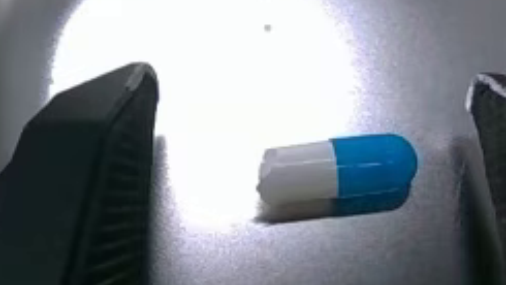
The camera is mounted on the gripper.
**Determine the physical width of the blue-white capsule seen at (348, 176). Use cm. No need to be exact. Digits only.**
1

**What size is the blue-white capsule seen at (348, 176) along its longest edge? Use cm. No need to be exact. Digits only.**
2

